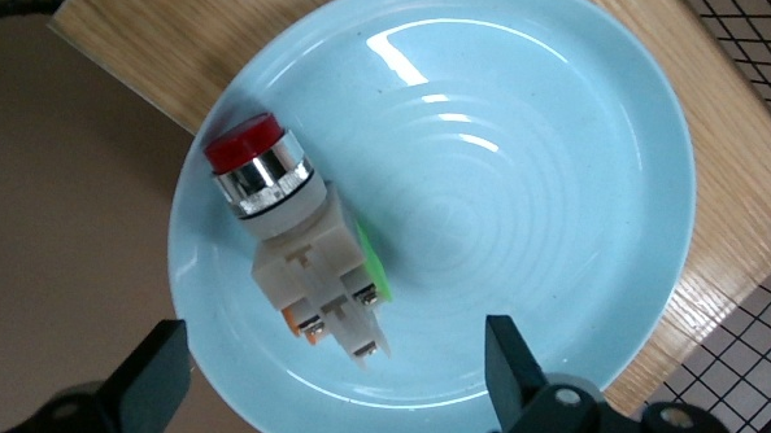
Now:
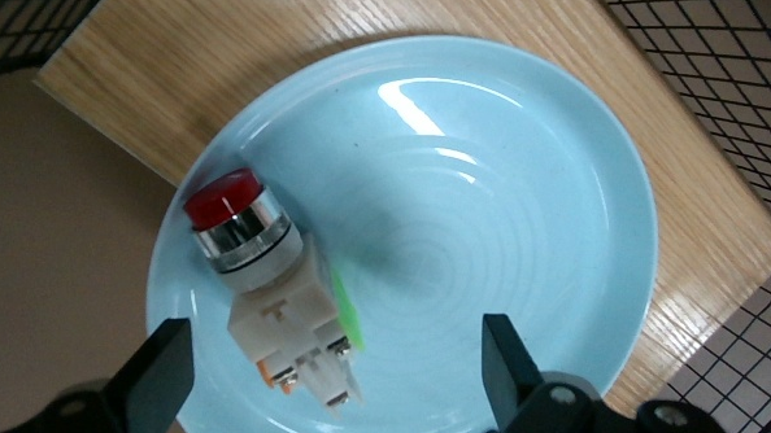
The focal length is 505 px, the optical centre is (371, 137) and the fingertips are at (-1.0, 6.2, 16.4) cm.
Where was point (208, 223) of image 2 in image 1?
[229, 166]
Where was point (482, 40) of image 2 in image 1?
out of view
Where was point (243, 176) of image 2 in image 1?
[264, 118]
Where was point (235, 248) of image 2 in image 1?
[257, 192]
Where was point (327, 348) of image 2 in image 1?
[354, 296]
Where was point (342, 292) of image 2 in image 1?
[367, 241]
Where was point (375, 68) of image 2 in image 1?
[399, 7]
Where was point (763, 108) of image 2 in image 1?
out of view
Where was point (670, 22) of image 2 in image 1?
out of view
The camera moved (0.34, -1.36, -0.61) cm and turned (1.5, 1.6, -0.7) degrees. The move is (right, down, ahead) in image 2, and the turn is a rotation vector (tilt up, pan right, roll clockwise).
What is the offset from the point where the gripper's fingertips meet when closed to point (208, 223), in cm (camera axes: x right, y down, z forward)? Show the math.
Same point in image 1: (229, 166)
Lens distortion: small
With the camera's turn undone = (229, 166) rotated by (-1.5, -1.6, 0.7) degrees = (213, 178)
Shift in y = 178 - 223 = -45 px
Pixels from centre = 178 - 137 = 41 px
Depth = (focal length * move down - pixels from centre * move ahead) / shift = (505 * (-1.36) - 41 * (-0.61)) / (-45) = (-686.8 - (-25.01)) / (-45) = -661.79 / (-45) = 14.7 cm
Right of the camera = (x - centre x) * depth / focal length = (208 - 371) * 14.7 / 505 = -4.7 cm
Down from the camera = (y - centre y) * depth / focal length = (223 - 137) * 14.7 / 505 = 2.5 cm
From the fingertips = (right, down, depth) - fingertips = (-4.7, 2.5, 14.7) - (-1.0, 6.2, 16.4) = (-3.7, -3.7, -1.7) cm
If I closed now, would that point be between the fingertips? no
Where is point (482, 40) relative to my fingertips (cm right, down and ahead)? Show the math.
Same point in image 1: out of view, so can't triangulate
Depth by eye ~ 16.1 cm
Right of the camera = (x - centre x) * depth / focal length = (482 - 371) * 16.1 / 505 = 3.5 cm
Down from the camera = (y - centre y) * depth / focal length = (40 - 137) * 16.1 / 505 = -3.1 cm
From the fingertips = (right, down, depth) - fingertips = (3.5, -3.1, 16.1) - (-1.0, 6.2, 16.4) = (4.5, -9.3, -0.3) cm
If I closed now, would that point be between the fingertips? no
